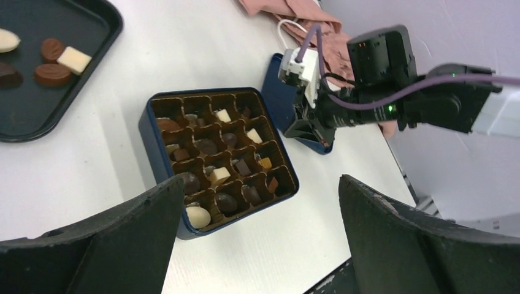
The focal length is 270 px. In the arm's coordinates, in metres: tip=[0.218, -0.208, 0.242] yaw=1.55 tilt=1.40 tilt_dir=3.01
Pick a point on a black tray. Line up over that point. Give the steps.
Black tray: pixel (80, 21)
Going straight down, the gripper lands at: (160, 238)
Error right in the image ≈ -0.159 m
Error up in the image ≈ 0.274 m
Image right, in the arm's axes = (cos(yaw), sin(yaw)) = (cos(1.55), sin(1.55)) = (0.021, 1.000)
Image up, in the arm's axes = (-sin(yaw), cos(yaw)) = (-1.000, 0.021)
Move = error right × image right + error up × image up = -0.159 × (0.021, 1.000) + 0.274 × (-1.000, 0.021) = (-0.277, -0.153) m
New position = tip + move = (0.218, -0.208) + (-0.277, -0.153) = (-0.059, -0.361) m
Distance to move = √((-0.277)² + (-0.153)²) = 0.316 m
Lined up already (within 0.02 m)? 0.316 ≥ 0.02, so no
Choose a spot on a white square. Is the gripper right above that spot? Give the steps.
White square: pixel (75, 59)
Going straight down, the gripper lands at: (160, 238)
Error right in the image ≈ -0.144 m
Error up in the image ≈ 0.198 m
Image right, in the arm's axes = (cos(yaw), sin(yaw)) = (cos(1.55), sin(1.55)) = (0.021, 1.000)
Image up, in the arm's axes = (-sin(yaw), cos(yaw)) = (-1.000, 0.021)
Move = error right × image right + error up × image up = -0.144 × (0.021, 1.000) + 0.198 × (-1.000, 0.021) = (-0.201, -0.140) m
New position = tip + move = (0.218, -0.208) + (-0.201, -0.140) = (0.017, -0.348) m
Distance to move = √((-0.201)² + (-0.140)²) = 0.245 m
Lined up (within 0.02 m)? 0.245 ≥ 0.02, so no
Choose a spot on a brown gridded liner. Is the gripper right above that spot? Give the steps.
Brown gridded liner: pixel (174, 106)
Going straight down, the gripper lands at: (160, 238)
Error right in the image ≈ -0.019 m, ignoring height (the point only appears right of the landing spot because of the viewpoint)
Error up in the image ≈ 0.164 m
Image right, in the arm's axes = (cos(yaw), sin(yaw)) = (cos(1.55), sin(1.55)) = (0.021, 1.000)
Image up, in the arm's axes = (-sin(yaw), cos(yaw)) = (-1.000, 0.021)
Move = error right × image right + error up × image up = -0.019 × (0.021, 1.000) + 0.164 × (-1.000, 0.021) = (-0.164, -0.016) m
New position = tip + move = (0.218, -0.208) + (-0.164, -0.016) = (0.054, -0.224) m
Distance to move = √((-0.164)² + (-0.016)²) = 0.165 m
Lined up (within 0.02 m)? 0.165 ≥ 0.02, so no
